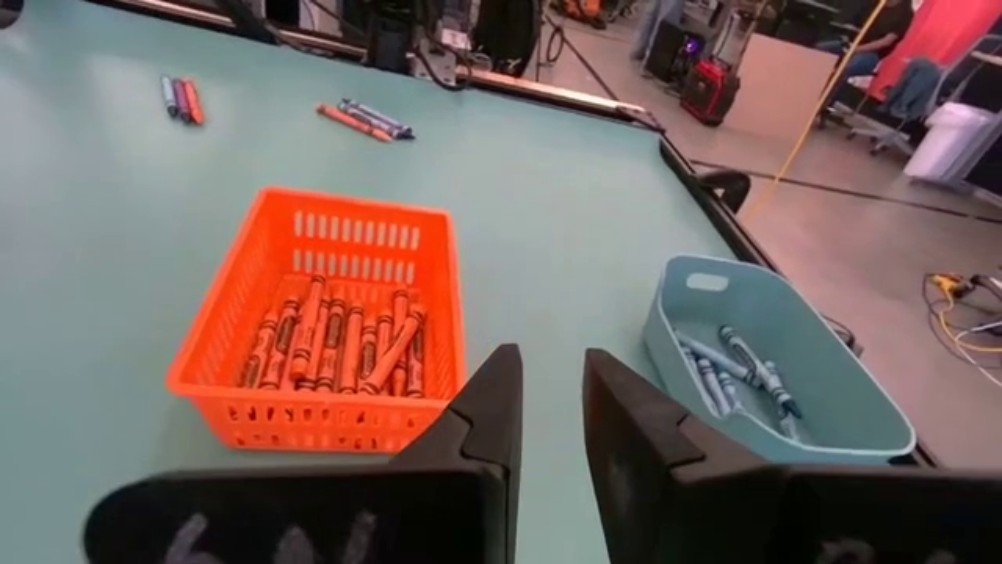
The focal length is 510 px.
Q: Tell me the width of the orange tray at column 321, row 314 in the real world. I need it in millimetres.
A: about 112 millimeters
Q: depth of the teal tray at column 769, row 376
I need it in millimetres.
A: about 334 millimeters
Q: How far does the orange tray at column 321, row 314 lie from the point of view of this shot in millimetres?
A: about 289 millimeters
